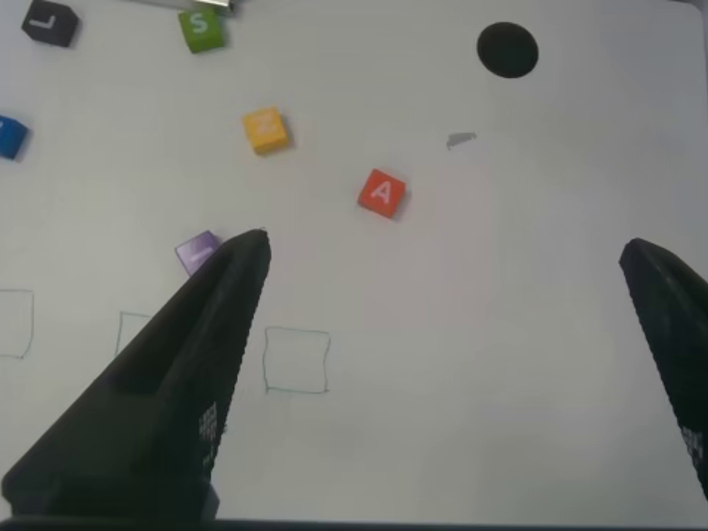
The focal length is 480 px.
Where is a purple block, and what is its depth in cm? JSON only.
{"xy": [186, 251], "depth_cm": 36.8}
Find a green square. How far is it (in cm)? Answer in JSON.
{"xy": [199, 21], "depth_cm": 40.0}
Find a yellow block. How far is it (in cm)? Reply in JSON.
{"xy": [266, 132], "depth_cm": 39.0}
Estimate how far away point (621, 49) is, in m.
0.463
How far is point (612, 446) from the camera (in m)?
0.387
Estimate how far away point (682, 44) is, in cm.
47.1
